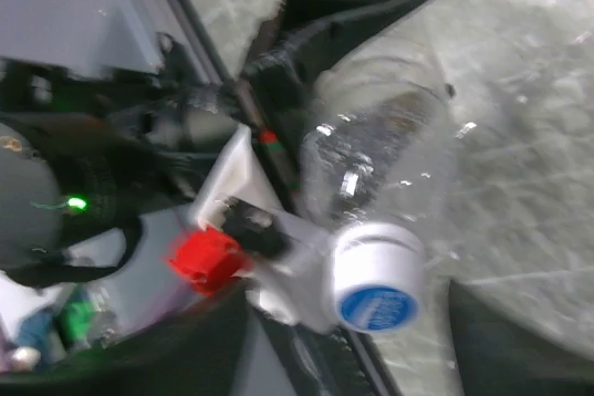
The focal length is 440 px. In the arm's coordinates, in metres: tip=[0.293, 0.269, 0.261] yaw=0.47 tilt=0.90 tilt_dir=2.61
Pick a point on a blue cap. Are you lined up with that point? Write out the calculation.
Blue cap: pixel (377, 291)
Where the gripper would land, going straight down: (530, 217)
Offset right in the image ≈ 0.021 m (measured parallel to the ground, though from here the point appears left of the landing spot)
Offset up in the image ≈ 0.005 m (measured parallel to the ground, though from here the point appears below the landing spot)
Image right, in the arm's axes = (cos(yaw), sin(yaw)) = (cos(0.47), sin(0.47)) = (0.892, 0.453)
Image up, in the arm's axes = (-sin(yaw), cos(yaw)) = (-0.453, 0.892)
Move = offset right * image right + offset up * image up = 0.021 * (0.892, 0.453) + 0.005 * (-0.453, 0.892) = (0.016, 0.014) m
New position = tip + move = (0.293, 0.269) + (0.016, 0.014) = (0.309, 0.283) m
Distance to move = sqrt(0.016^2 + 0.014^2) = 0.021 m
Lined up (within 0.02 m)? 0.021 >= 0.02, so no
